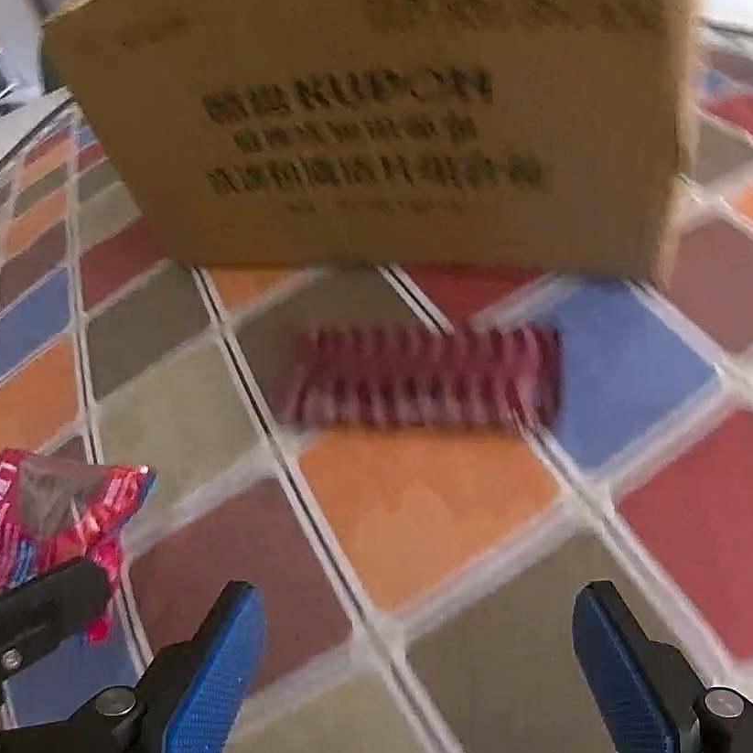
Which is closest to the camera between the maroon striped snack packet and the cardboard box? The cardboard box
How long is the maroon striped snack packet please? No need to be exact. 0.09 metres
